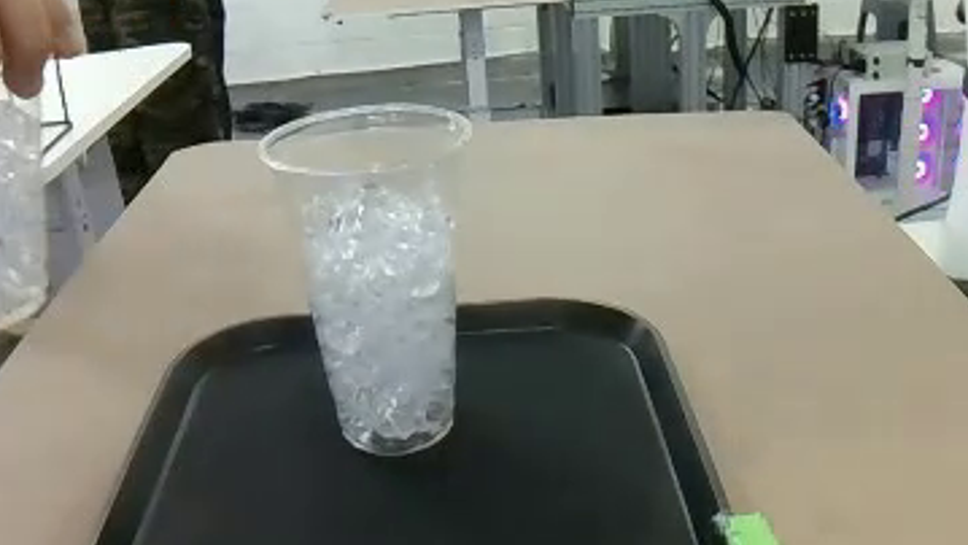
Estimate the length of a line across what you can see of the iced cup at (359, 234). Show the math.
True span ~ 15.9 cm
Edges: (347, 439), (367, 105)
Span in pixels = sqrt((367 - 347)**2 + (439 - 105)**2) = 335 px
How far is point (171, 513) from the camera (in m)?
0.427
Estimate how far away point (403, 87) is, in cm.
410.1
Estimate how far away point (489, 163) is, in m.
0.802
